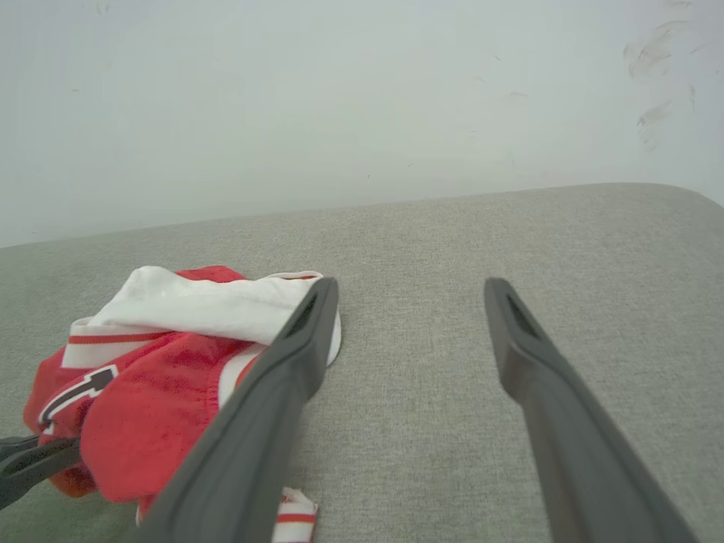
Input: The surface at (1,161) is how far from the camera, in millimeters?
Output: 680 mm
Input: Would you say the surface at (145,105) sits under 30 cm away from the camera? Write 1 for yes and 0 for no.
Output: 0
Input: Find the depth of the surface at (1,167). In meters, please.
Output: 0.687 m
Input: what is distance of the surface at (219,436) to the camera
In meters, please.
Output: 0.067 m
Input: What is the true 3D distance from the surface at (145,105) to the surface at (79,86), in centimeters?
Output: 10.0 cm
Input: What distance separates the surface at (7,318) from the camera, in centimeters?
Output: 38.2 cm
